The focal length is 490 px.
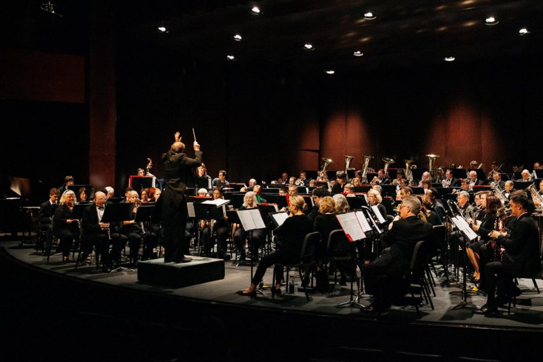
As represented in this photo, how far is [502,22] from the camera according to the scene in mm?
11781

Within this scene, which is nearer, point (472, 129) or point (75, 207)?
point (75, 207)

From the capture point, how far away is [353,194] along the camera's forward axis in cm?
924

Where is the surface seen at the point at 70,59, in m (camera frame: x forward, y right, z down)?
(12.10, -5.00, -3.03)

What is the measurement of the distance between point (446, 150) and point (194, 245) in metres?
10.5

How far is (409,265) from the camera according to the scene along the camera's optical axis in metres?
5.10

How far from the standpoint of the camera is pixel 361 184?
13.3 meters

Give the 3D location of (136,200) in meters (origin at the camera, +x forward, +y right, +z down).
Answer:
(8.44, -2.34, 0.34)

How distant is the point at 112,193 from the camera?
402 inches

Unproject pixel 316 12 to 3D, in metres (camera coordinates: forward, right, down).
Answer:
(11.13, 1.03, -3.86)

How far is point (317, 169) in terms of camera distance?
19.0 meters

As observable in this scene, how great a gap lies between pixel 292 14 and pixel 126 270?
6.92 m

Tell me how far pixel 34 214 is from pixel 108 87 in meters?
3.59

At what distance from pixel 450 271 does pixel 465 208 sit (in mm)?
1054

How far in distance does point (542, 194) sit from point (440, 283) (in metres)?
4.24

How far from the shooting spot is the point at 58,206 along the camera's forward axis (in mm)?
8367

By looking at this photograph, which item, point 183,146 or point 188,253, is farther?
point 188,253

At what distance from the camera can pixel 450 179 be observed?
1297 cm

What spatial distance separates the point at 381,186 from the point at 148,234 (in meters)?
4.92

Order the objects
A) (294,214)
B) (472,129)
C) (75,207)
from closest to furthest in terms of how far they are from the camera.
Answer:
(294,214) → (75,207) → (472,129)

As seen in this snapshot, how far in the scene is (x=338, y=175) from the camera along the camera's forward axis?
33.8 ft

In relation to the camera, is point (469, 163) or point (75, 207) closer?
point (75, 207)

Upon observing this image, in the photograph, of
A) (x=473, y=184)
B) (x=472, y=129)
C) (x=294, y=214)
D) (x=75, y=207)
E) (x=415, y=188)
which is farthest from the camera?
(x=472, y=129)
